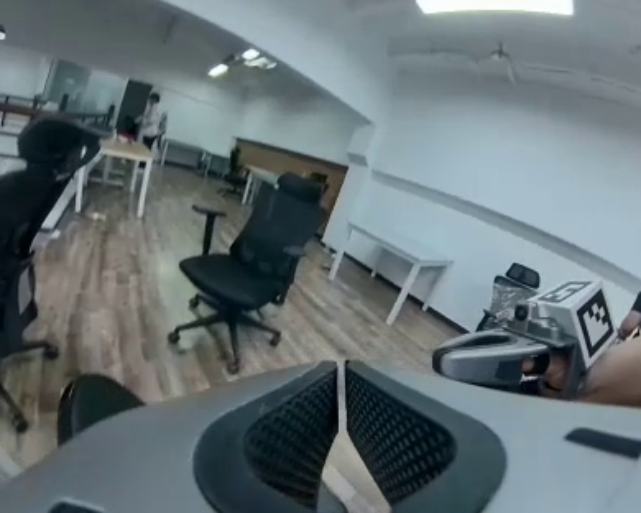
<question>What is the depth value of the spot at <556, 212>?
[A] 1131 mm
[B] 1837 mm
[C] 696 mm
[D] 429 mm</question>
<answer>[B] 1837 mm</answer>
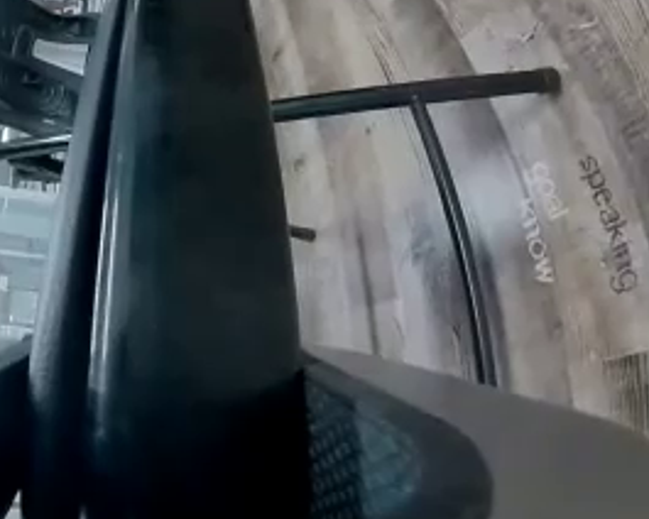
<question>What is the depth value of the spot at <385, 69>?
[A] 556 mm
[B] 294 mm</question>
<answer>[A] 556 mm</answer>
